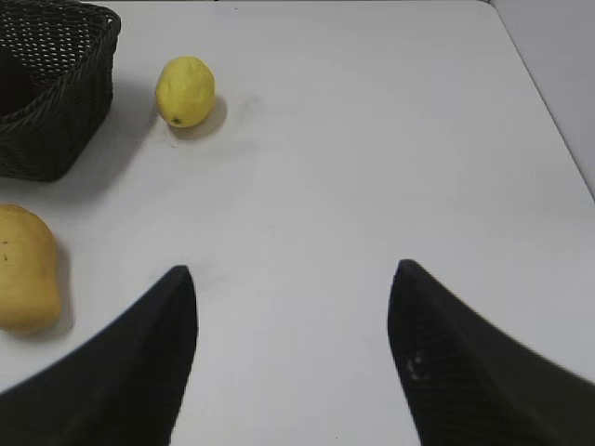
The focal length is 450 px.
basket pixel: 56,130
